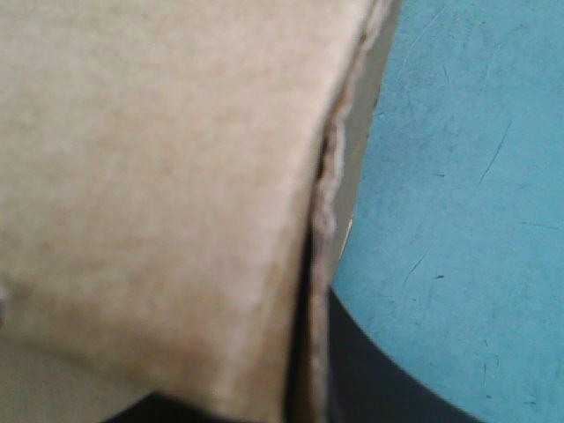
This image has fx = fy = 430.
(1) distance from camera to the point at (456,126)?
[1] 0.254 metres [2] 0.117 metres [3] 0.054 metres
Solution: [1]
(2) From the camera, how far is the point at (509,190)?
[1] 0.491 metres [2] 1.006 metres [3] 0.240 metres [4] 0.117 metres
Solution: [3]
(3) Find the distance between the point at (358,260) and the camera.
[1] 0.363 metres [2] 0.154 metres [3] 0.100 metres [4] 0.237 metres
Solution: [4]
(4) How far does the point at (373,285) lie from the point of view of this shot?
[1] 0.232 metres [2] 0.130 metres [3] 0.415 metres
Solution: [1]
(5) is the camera less than 0.09 metres away from the point at (560,345)
[1] No [2] Yes
Solution: [1]
(6) Given 0.4 metres, is the point at (420,218) nearer the camera than that?
[1] Yes [2] No
Solution: [1]
